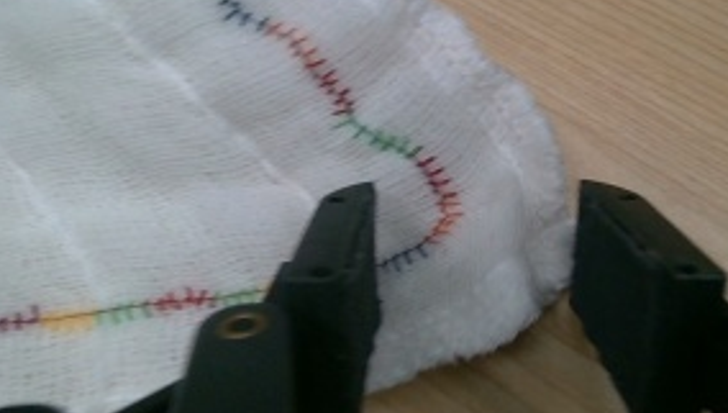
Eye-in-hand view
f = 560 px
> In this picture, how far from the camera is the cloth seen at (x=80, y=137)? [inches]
4.5 in
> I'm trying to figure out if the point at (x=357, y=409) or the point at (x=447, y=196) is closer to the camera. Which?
The point at (x=357, y=409)
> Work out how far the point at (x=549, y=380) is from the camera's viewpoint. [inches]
4.0 in
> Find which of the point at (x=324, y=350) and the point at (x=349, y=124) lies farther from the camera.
The point at (x=349, y=124)
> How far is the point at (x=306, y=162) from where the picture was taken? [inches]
4.2 in
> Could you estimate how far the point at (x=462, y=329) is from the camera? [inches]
3.6 in
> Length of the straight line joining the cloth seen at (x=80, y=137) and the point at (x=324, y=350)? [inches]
2.9 in
